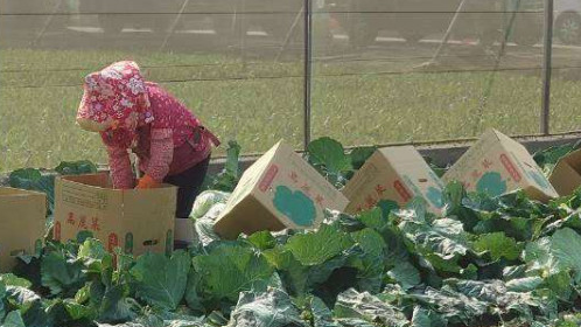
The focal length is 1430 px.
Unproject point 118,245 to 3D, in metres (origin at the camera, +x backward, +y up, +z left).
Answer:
(-6.34, -0.36, 0.76)

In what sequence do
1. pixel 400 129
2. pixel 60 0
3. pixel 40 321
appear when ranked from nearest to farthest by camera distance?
pixel 40 321
pixel 60 0
pixel 400 129

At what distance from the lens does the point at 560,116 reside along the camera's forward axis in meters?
12.7

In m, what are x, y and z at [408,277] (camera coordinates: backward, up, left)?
(-6.32, -0.50, -0.52)

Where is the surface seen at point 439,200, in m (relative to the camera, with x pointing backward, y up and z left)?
(-7.76, -0.20, -0.80)

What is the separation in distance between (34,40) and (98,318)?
13.7 ft

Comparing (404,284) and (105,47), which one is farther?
(105,47)

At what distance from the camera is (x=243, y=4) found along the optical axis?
10.6 m

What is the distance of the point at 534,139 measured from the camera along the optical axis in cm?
1210

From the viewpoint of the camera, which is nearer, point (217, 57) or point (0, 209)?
point (0, 209)

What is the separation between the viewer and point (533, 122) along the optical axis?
12486mm

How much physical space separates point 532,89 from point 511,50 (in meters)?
0.39

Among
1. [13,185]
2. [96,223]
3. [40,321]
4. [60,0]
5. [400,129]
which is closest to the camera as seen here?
[40,321]

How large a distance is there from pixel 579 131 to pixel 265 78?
3508 millimetres

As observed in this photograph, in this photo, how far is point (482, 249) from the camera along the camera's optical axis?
262 inches

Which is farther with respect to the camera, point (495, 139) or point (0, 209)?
point (495, 139)

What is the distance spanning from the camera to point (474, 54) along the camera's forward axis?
1230 cm

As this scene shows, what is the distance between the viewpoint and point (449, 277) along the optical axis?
6.49m

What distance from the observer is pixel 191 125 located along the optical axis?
6870mm

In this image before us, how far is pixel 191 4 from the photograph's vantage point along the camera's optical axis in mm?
10345

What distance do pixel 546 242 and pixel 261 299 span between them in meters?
1.75

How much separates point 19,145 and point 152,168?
2.85 meters

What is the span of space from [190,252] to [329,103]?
4.72 meters
